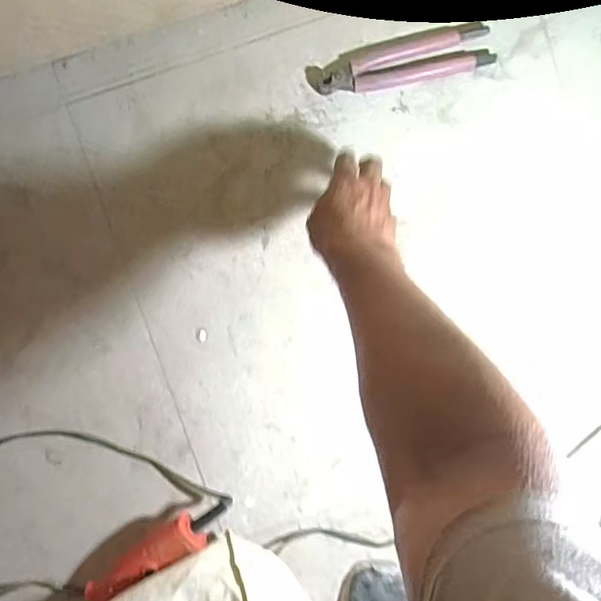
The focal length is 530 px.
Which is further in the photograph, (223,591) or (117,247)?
(117,247)

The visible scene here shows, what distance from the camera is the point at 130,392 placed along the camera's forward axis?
68.3 centimetres

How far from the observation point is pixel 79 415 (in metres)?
0.683

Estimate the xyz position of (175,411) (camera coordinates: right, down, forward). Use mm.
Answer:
(-161, 143, 687)

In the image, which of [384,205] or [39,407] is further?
[39,407]

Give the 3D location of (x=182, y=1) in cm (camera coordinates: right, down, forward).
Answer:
(-14.6, -36.8, 65.4)

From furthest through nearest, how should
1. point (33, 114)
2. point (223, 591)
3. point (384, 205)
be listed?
1. point (33, 114)
2. point (223, 591)
3. point (384, 205)

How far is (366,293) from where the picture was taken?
39.0cm

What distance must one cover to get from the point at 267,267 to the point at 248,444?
0.231 meters

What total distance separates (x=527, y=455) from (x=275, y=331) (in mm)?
457

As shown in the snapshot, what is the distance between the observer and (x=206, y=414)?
686 millimetres

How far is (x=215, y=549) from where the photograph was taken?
630 mm

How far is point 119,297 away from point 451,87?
19.71 inches

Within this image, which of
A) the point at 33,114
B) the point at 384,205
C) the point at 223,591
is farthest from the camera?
the point at 33,114

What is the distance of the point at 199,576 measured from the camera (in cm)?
59.2

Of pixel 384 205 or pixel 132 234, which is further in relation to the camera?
pixel 132 234

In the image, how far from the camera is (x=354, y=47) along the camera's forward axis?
65.9 cm

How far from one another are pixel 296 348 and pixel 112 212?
0.953 feet

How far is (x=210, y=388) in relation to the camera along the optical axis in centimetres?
68.3

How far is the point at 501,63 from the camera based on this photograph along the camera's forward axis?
66.2 cm

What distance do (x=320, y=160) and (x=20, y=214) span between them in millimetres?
384

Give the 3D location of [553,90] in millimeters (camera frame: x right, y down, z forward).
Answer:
(326, -271, 686)

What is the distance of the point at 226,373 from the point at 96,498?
9.14 inches
